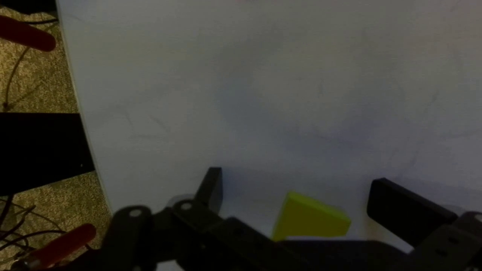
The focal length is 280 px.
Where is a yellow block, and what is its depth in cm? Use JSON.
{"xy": [308, 218], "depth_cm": 14.8}
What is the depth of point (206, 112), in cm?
15.5
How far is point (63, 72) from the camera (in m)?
0.944
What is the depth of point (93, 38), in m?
0.159
